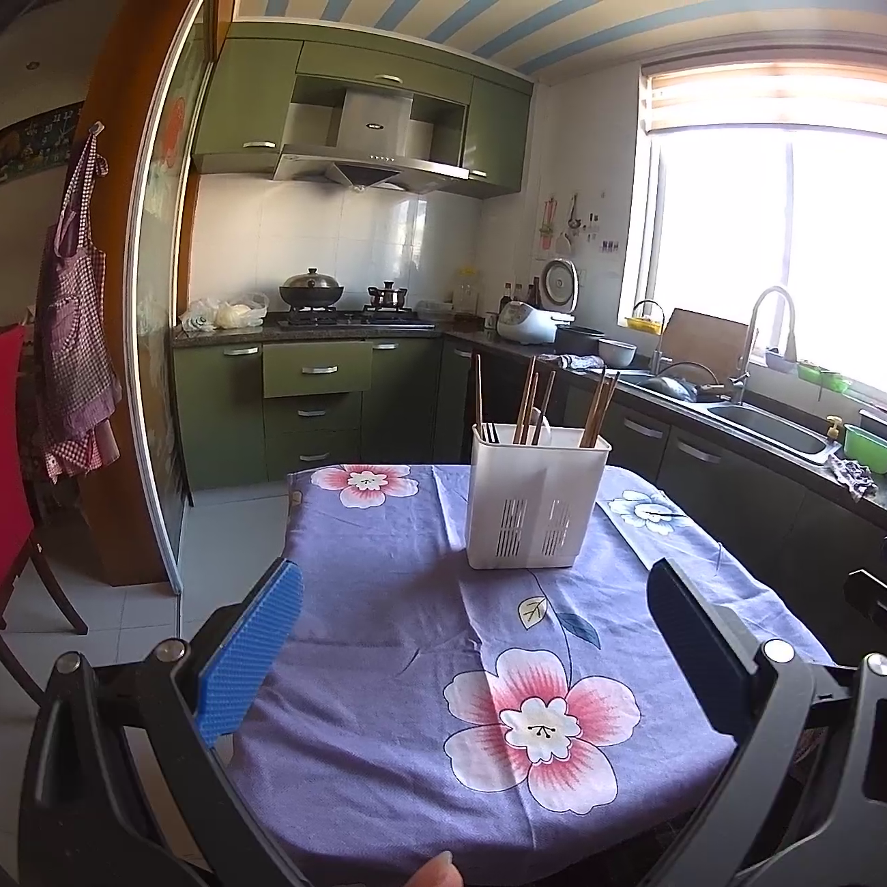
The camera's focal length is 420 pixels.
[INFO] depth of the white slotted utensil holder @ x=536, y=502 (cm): 44.2
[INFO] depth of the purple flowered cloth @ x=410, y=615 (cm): 38.9
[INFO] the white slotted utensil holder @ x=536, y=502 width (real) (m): 0.141
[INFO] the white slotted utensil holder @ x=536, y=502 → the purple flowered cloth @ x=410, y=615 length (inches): 6.9
